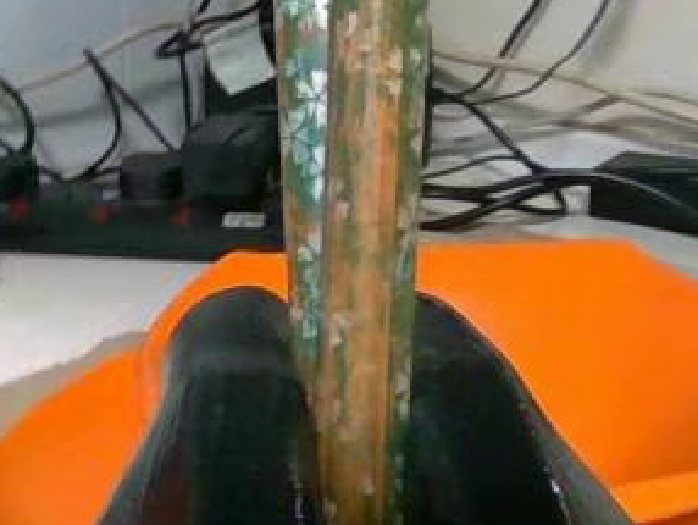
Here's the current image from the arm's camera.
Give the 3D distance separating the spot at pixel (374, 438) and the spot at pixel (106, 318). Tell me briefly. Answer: It comes to 17.0 inches.
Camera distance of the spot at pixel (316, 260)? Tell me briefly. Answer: Close to 2.8 inches.
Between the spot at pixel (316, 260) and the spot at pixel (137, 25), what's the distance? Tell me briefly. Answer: I'd say 30.2 inches.
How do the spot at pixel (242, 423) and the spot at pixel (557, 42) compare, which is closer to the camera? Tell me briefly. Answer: That's the spot at pixel (242, 423).
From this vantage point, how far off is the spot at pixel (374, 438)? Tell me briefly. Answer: Its depth is about 2.7 inches.
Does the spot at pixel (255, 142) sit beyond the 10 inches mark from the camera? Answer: Yes.
